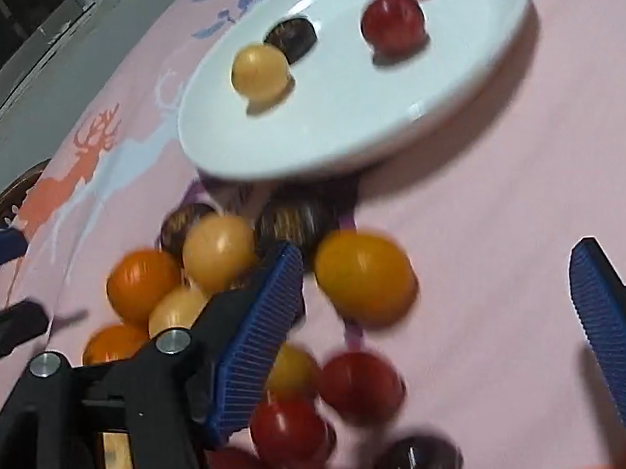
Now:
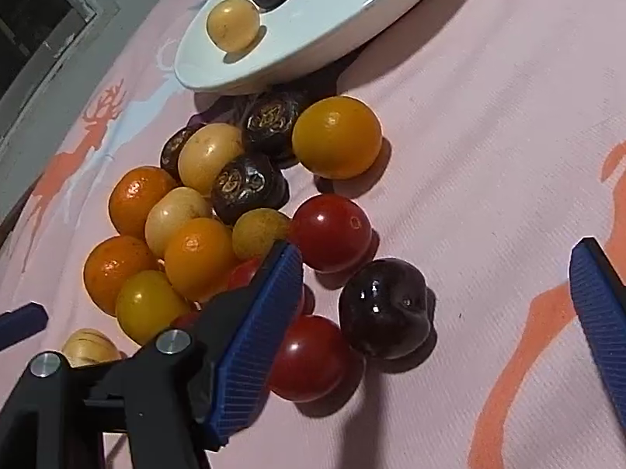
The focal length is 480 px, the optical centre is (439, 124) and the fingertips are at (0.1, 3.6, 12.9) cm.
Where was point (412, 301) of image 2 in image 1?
out of view
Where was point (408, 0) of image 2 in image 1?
[441, 115]
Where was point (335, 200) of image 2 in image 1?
[368, 360]
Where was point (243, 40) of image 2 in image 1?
[266, 93]
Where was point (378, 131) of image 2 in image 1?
[409, 272]
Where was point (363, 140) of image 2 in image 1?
[394, 288]
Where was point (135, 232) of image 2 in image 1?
[138, 322]
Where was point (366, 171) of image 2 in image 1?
[397, 318]
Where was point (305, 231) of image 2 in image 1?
[335, 387]
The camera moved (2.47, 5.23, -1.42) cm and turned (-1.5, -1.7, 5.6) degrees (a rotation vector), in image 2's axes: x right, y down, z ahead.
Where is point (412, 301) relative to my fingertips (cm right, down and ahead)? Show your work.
In image 1: out of view, so can't triangulate
Depth ≈ 13.6 cm
Right of the camera ≈ -0.8 cm
Down from the camera ≈ 5.3 cm
Offset = (right, down, depth) − fingertips = (-0.8, 5.3, 13.6) − (0.1, 3.6, 12.9) = (-0.9, 1.7, 0.7) cm
Is that point where the fingertips would close? maybe
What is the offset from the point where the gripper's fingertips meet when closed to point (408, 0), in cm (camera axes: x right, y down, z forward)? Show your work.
In image 1: (441, 115)
Lens distortion: small
Without the rotation = (441, 115) rotated by (1.5, 1.7, -5.6) degrees = (454, 102)
Shift in y = 102 − 0 = 102 px
Pixels from centre = 102 − 124 = -22 px
Depth = (focal length × move down − pixels from centre × move ahead) / shift = (480 × 5.23 − (-22) × (-1.42)) / 102 = (2510.4 − 31.24) / 102 = 2479.16 / 102 = 24.3 cm
Right of the camera = (x − centre x) × depth / focal length = (408 − 439) × 24.3 / 480 = -1.6 cm
Down from the camera = (y − centre y) × depth / focal length = (0 − 124) × 24.3 / 480 = -6.3 cm
Offset = (right, down, depth) − fingertips = (-1.6, -6.3, 24.3) − (0.1, 3.6, 12.9) = (-1.7, -9.9, 11.4) cm
Is that point where the fingertips would close? no
